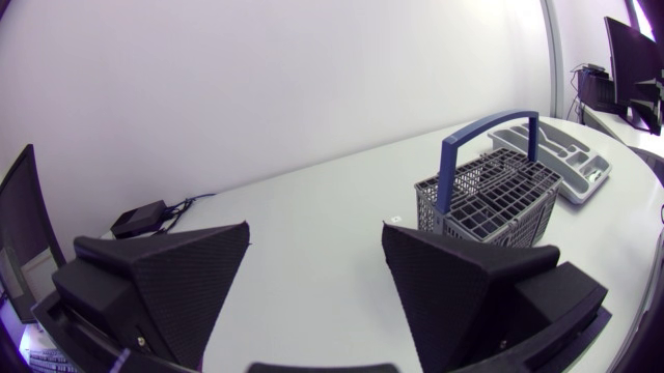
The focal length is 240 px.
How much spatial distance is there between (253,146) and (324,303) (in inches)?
21.31

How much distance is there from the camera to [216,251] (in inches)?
2.91

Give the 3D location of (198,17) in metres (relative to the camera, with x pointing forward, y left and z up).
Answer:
(0.526, 0.371, 0.457)

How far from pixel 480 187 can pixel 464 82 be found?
0.704 meters

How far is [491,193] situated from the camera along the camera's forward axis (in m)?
0.253

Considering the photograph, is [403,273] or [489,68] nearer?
[403,273]

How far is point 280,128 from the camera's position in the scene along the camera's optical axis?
71.8cm

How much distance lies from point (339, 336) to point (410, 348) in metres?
0.094

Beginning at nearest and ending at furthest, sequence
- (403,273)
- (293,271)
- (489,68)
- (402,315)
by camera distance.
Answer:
(403,273), (402,315), (293,271), (489,68)

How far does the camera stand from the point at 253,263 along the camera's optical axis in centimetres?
41.8

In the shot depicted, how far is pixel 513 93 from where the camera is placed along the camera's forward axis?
817 mm

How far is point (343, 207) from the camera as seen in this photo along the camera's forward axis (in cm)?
52.1

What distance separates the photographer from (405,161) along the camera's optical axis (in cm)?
64.9

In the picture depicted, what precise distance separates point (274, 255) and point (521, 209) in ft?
1.378

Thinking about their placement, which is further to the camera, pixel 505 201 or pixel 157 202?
pixel 157 202

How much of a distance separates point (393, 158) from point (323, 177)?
220 millimetres

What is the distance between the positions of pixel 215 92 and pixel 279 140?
0.836ft

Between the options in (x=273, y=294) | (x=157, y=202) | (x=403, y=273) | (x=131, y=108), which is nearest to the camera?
(x=403, y=273)

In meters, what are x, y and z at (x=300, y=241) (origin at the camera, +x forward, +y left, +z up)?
(0.451, 0.044, -0.145)

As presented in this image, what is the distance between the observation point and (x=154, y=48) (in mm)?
529

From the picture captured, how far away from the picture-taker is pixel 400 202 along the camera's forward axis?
0.483m

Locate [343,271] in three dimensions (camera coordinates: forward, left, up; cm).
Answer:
(35.7, -3.5, -16.8)

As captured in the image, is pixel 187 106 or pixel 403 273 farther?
pixel 187 106
